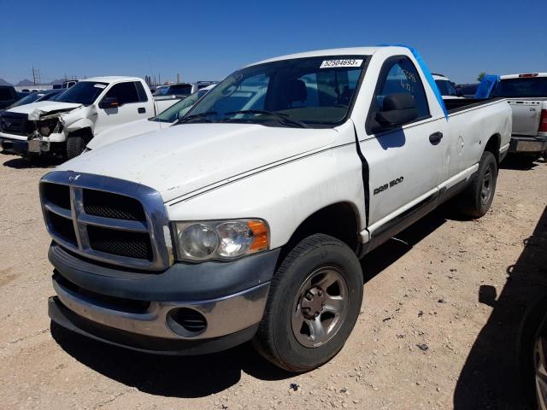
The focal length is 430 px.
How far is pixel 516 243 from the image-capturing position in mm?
4570

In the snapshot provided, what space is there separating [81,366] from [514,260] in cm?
389

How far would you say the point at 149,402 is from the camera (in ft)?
8.13

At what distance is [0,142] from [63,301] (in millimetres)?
9626

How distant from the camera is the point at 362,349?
2.88 meters

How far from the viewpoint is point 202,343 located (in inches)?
85.1

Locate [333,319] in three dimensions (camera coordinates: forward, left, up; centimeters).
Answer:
(276, -39, -74)

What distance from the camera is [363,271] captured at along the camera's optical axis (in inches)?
158

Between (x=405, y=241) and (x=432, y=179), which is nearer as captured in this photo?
(x=432, y=179)

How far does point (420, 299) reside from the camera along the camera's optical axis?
3500 mm

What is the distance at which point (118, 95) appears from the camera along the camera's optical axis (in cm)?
1031

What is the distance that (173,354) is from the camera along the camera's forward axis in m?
2.19

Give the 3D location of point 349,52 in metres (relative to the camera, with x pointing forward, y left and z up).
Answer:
(3.43, -0.61, 1.23)

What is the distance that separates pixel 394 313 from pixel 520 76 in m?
7.87

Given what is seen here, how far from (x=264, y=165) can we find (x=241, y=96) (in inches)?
59.2

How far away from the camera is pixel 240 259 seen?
2.09 m

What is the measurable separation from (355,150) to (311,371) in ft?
4.75

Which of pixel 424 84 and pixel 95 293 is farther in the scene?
pixel 424 84

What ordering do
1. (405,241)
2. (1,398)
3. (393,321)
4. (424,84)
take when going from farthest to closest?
(405,241)
(424,84)
(393,321)
(1,398)

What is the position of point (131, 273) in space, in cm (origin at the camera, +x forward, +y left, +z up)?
(217, 72, -35)

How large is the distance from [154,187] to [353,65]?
193cm

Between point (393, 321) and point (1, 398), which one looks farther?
point (393, 321)

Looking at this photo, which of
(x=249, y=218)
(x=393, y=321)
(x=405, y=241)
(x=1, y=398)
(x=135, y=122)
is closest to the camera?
(x=249, y=218)
